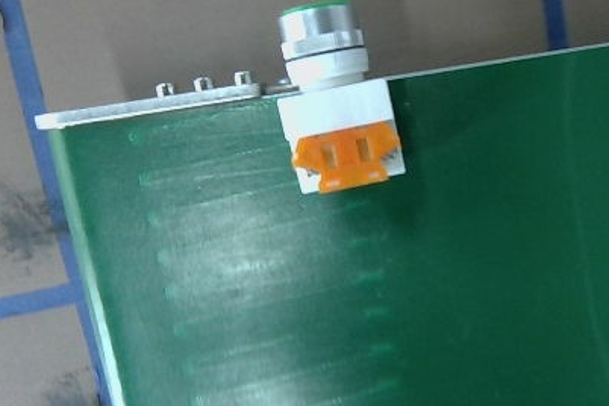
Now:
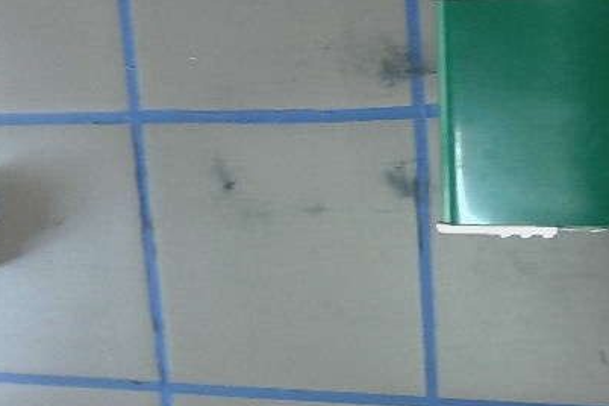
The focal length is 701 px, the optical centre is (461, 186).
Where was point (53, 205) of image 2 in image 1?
out of view
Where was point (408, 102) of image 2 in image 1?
[61, 278]
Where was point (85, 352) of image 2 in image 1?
out of view
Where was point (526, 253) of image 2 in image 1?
out of view
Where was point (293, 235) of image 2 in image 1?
out of view
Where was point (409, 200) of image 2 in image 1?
out of view
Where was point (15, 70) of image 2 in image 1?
out of view
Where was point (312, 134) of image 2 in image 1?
out of view
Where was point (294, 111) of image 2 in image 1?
out of view
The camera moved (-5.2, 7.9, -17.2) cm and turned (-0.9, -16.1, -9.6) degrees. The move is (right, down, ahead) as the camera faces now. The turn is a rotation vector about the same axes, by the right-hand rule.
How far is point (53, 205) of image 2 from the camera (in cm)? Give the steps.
In image 1: out of view, so can't triangulate
Estimated depth ≈ 61.1 cm
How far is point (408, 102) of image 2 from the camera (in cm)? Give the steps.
In image 1: (61, 278)
Lens distortion: small
Without the rotation = (61, 278) rotated by (0.9, 16.1, 9.6) degrees = (283, 212)
Parallax in x = 283 - 408 = -125 px
Pixels from centre = 283 - 461 = -178 px
Depth = (focal length × move right - pixels from centre × move ahead) / parallax = (701 × (-5.2) - (-178) × (-17.2)) / (-125) = (-3645.2 - 3061.6) / (-125) = -6706.8 / (-125) = 53.7 cm
